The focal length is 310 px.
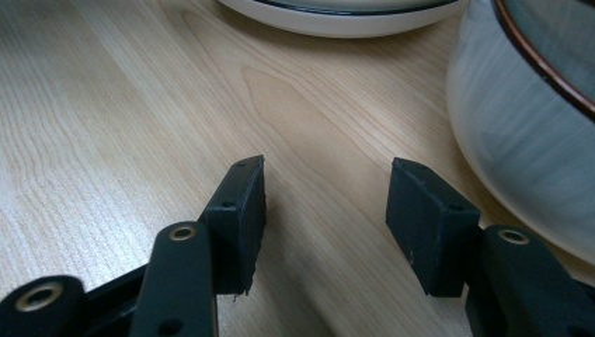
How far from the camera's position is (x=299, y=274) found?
0.327ft

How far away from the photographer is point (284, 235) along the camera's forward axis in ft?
0.349

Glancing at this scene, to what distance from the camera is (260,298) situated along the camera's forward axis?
9.6 cm

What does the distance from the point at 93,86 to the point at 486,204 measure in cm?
17.5

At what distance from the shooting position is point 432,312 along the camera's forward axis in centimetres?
9.5

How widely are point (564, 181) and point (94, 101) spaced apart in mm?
165

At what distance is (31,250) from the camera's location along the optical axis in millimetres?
102

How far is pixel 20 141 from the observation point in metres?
0.124

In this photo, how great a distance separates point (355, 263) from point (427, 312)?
0.085ft

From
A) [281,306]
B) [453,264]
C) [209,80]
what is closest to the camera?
[453,264]

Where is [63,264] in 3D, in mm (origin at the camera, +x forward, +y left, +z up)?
(100, 77, -32)

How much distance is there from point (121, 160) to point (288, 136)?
67 millimetres

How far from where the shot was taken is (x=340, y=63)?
5.94 inches

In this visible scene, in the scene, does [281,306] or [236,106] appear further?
[236,106]

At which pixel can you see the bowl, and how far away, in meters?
(525, 98), 0.062 meters

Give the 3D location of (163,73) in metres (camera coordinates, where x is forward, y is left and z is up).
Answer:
(0.145, 0.064, 0.045)

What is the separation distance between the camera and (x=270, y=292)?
97mm

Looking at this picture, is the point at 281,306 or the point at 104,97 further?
the point at 104,97
